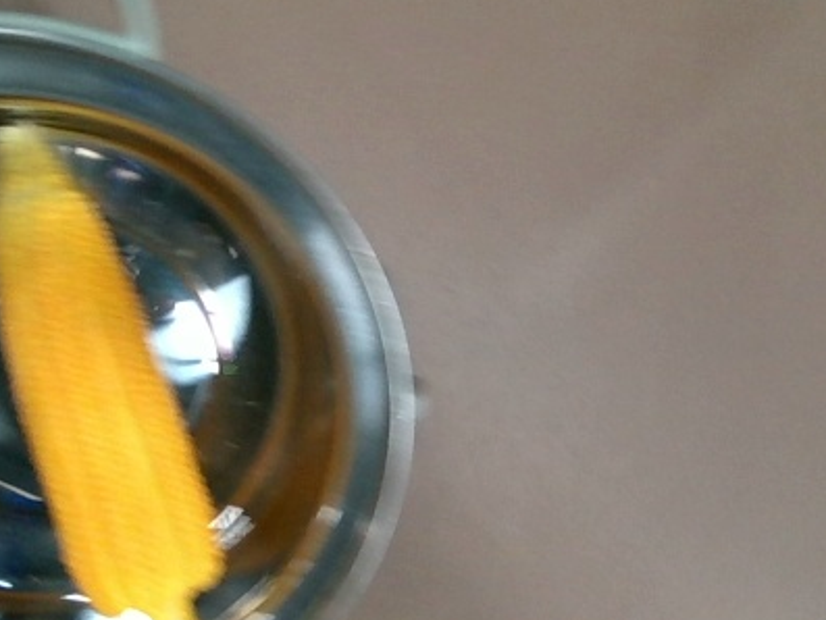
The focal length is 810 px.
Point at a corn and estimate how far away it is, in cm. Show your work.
Position in the image: (98, 412)
Edge pixels: (25, 432), (168, 387)
Size in pixels = sqrt((168 - 25)^2 + (432 - 387)^2) = 150 px
Real size: about 4.7 cm
Distance from the camera = focal length * real size / size in pixels = 810 * 4.7 / 150 = 25.4 cm
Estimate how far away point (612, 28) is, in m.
0.414
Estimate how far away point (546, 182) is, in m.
0.421
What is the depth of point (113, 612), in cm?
27.1
